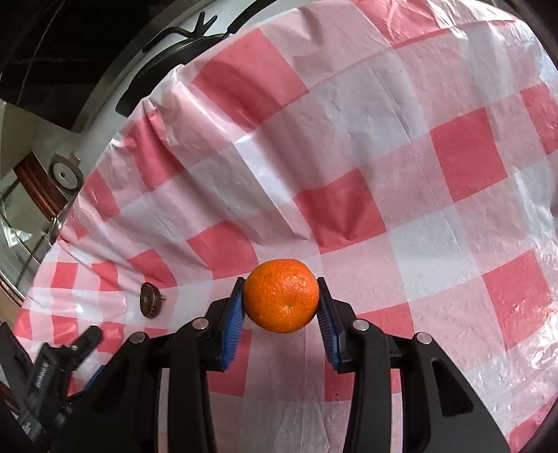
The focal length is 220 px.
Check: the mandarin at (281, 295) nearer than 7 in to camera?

Yes

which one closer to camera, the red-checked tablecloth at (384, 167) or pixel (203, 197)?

The red-checked tablecloth at (384, 167)

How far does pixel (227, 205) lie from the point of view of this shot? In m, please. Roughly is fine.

0.16 m

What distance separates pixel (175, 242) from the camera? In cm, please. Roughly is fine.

19 cm

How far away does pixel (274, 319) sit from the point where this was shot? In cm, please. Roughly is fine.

10 cm

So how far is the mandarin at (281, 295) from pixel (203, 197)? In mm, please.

100 mm

